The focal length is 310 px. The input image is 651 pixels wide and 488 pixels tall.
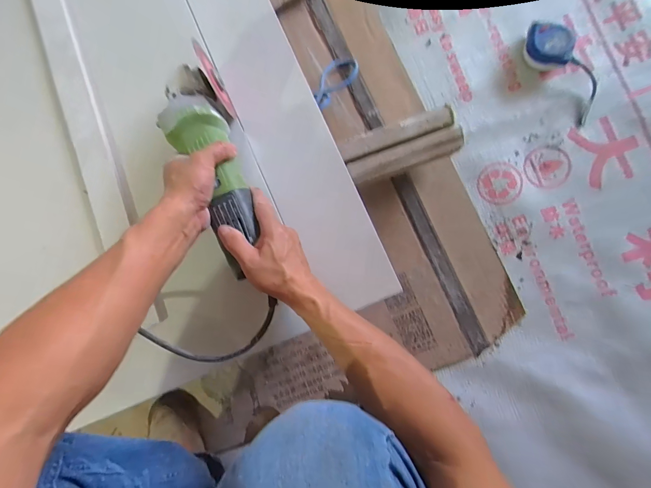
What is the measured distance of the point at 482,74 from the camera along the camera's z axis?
1.696 ft

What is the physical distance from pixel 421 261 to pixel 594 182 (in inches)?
11.45

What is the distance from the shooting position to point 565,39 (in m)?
0.462

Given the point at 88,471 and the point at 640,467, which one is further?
the point at 640,467

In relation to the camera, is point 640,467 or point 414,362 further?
point 640,467

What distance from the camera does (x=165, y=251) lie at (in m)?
0.316

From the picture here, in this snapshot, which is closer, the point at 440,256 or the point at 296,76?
the point at 296,76

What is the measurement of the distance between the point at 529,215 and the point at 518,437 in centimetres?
35.1

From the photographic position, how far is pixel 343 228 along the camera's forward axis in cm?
43.5

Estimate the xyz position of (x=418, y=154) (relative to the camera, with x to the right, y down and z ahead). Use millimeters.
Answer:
(135, -132, 454)

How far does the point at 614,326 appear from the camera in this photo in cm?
46.5

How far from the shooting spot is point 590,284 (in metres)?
0.479

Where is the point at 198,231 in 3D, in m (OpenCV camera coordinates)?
(-0.145, -0.015, 0.356)

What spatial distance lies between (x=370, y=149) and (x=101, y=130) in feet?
1.322

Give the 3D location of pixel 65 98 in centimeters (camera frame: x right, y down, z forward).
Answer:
(-40.2, -22.5, 47.9)

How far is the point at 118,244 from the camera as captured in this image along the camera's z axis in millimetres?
294

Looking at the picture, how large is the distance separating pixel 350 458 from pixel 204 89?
422 mm

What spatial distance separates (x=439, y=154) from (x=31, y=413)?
50.9 centimetres

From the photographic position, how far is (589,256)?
0.485 meters

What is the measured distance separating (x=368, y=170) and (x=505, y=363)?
0.375 m

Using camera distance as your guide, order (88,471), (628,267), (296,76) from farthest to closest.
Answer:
(628,267)
(296,76)
(88,471)

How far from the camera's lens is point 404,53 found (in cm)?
54.2

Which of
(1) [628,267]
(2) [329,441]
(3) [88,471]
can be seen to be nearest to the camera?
(2) [329,441]
